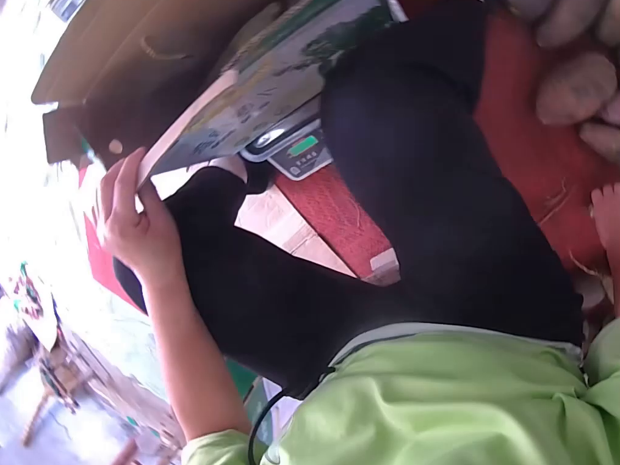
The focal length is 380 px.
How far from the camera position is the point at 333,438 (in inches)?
9.77

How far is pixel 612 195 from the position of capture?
45.4 centimetres

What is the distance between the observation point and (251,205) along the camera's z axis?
2.683ft

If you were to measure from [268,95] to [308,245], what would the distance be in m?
0.401

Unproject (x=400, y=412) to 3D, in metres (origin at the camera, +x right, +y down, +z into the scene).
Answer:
(0.056, 0.126, 0.233)

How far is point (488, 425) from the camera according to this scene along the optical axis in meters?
0.186

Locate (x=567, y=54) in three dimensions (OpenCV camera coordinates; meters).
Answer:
(0.382, -0.278, 0.426)

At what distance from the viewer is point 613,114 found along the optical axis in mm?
427

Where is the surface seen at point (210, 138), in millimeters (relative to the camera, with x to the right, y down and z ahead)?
(-137, -121, 480)

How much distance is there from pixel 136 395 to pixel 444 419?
1.790m

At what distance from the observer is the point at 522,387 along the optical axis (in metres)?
0.211

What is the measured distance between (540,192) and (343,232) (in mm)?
389

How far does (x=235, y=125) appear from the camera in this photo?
0.489m

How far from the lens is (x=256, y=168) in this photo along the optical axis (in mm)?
710

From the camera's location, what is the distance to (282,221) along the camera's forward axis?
797mm
